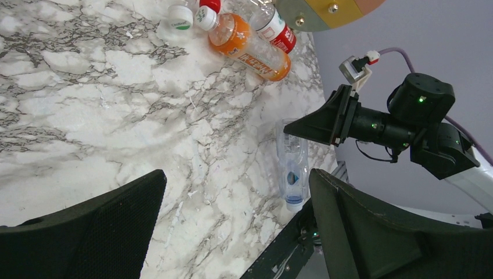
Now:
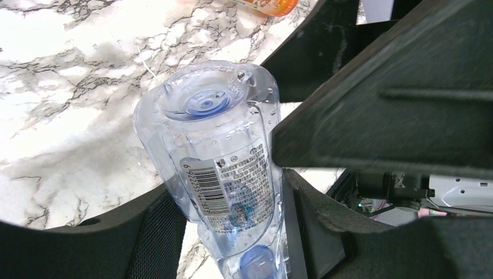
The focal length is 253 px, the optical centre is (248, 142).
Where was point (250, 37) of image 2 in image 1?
[252, 92]
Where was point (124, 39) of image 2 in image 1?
[181, 80]
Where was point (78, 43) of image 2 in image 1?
[156, 78]
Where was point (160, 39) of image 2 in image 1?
[201, 84]
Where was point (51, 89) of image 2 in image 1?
[137, 105]
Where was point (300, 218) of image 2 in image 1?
on the gripper
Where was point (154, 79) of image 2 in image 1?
[194, 109]
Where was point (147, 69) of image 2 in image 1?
[191, 102]
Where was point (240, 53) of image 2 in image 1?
[245, 102]
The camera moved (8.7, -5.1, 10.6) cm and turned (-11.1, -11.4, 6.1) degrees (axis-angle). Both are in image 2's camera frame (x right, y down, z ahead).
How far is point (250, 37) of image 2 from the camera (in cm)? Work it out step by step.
In image 1: (252, 92)
Lens distortion: small
Without the rotation = (252, 92) rotated by (11.1, 11.4, -6.1) degrees = (296, 34)
Parallax in x = 296 - 250 = 46 px
Pixels from centre = 296 - 248 = 48 px
Depth = (focal length * move right - pixels from centre * move ahead) / parallax = (253 * 8.7 - 48 * 10.6) / 46 = (2201.1 - 508.8) / 46 = 1692.3 / 46 = 36.8 cm
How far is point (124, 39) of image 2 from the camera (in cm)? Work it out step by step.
In image 1: (181, 80)
Lens distortion: small
Without the rotation = (181, 80) rotated by (11.1, 11.4, -6.1) degrees = (221, 33)
Parallax in x = 221 - 124 = 97 px
Pixels from centre = 221 - 248 = -27 px
Depth = (focal length * move right - pixels from centre * move ahead) / parallax = (253 * 8.7 - (-27) * 10.6) / 97 = (2201.1 - (-286.2)) / 97 = 2487.3 / 97 = 25.6 cm
